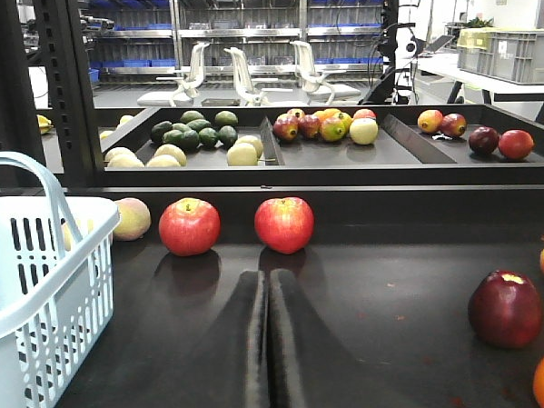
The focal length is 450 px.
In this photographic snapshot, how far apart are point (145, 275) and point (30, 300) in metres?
0.32

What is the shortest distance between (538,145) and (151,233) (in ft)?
3.48

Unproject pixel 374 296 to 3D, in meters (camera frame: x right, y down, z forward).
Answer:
(0.140, 0.127, 0.625)

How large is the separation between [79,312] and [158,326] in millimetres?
118

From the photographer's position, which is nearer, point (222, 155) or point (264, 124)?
point (222, 155)

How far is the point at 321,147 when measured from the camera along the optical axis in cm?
133.4

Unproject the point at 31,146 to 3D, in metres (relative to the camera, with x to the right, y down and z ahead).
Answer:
(-0.465, -0.111, 0.867)

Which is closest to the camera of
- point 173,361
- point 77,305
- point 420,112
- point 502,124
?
point 77,305

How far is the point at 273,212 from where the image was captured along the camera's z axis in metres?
0.71

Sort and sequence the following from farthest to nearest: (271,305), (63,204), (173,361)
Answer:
(173,361), (63,204), (271,305)

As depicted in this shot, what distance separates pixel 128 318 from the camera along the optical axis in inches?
22.96

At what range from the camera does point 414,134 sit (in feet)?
4.19

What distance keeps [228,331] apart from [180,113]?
1.56 m

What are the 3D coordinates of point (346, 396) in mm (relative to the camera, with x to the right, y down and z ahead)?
(10, 27, 64)

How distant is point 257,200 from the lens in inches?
32.44

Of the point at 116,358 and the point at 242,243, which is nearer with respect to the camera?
the point at 116,358

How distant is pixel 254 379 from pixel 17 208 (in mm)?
583

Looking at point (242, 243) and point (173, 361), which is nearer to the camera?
point (173, 361)

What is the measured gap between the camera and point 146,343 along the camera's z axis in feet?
1.76

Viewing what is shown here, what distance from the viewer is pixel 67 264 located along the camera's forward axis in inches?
16.34

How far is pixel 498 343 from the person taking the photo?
51.3 centimetres

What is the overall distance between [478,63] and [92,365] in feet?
7.96

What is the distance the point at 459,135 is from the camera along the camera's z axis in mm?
1398
